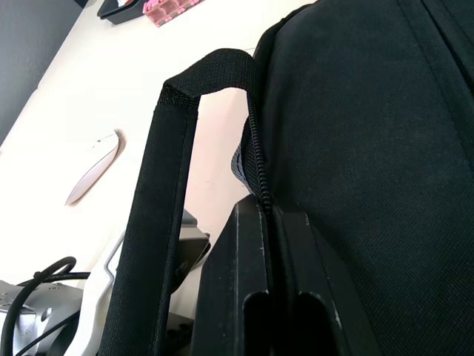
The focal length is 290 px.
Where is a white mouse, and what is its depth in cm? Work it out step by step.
Pixel: (99, 156)
Edge pixels: (72, 189), (116, 135)
Size in the image = sqrt((116 - 72)^2 + (189 - 135)^2) = 70 px
Real size ≈ 8.3 cm
Distance from the camera = focal length * real size / size in the image = 290 * 8.3 / 70 = 34.4 cm
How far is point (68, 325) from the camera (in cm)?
15.9
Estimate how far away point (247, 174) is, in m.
0.111
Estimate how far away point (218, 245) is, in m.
0.076
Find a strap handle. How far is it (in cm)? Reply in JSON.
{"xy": [135, 324], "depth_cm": 7.9}
